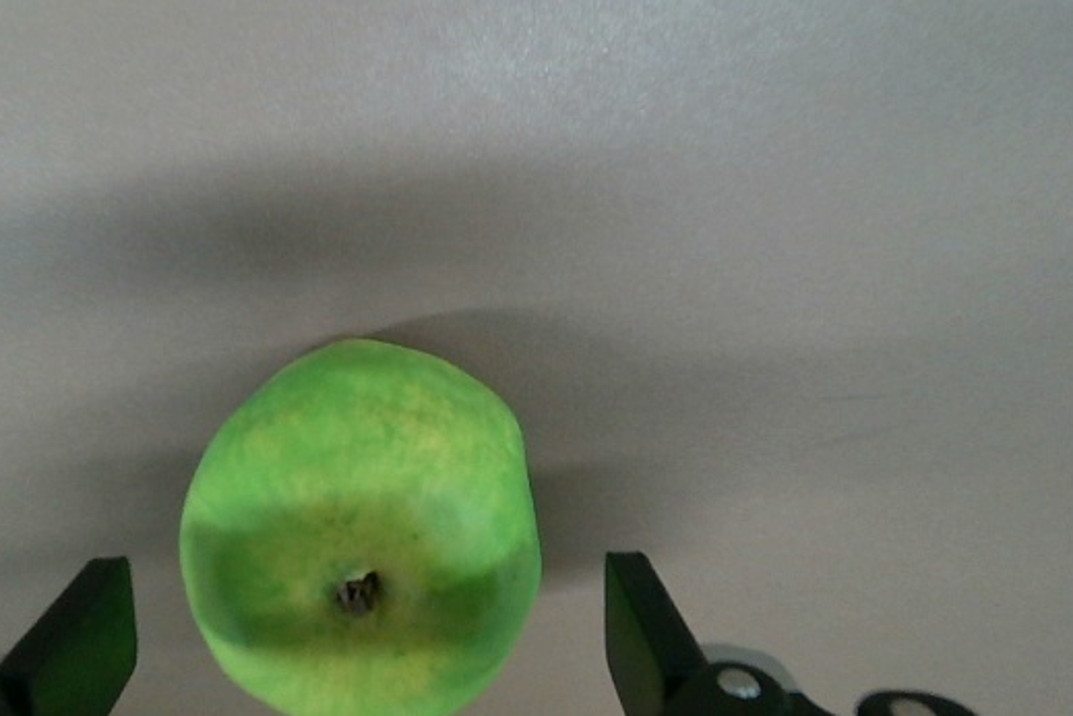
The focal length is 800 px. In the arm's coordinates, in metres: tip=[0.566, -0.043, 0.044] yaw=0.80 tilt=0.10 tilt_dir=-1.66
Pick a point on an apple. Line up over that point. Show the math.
Apple: pixel (358, 607)
Where the gripper would land: (369, 570)
Error right in the picture ≈ -0.001 m
Error up in the picture ≈ 0.001 m
Picture right, in the arm's axes = (cos(yaw), sin(yaw)) = (cos(0.80), sin(0.80)) = (0.697, 0.717)
Picture up, in the arm's axes = (-sin(yaw), cos(yaw)) = (-0.717, 0.697)
Move = error right × picture right + error up × picture up = -0.001 × (0.697, 0.717) + 0.001 × (-0.717, 0.697) = (-0.001, 0.000) m
Target = tip + move = (0.566, -0.043) + (-0.001, 0.000) = (0.565, -0.043) m
Distance to move = √((-0.001)² + 0.000²) = 0.001 m
Already lined up (within 0.02 m)? 0.001 < 0.02, so yes
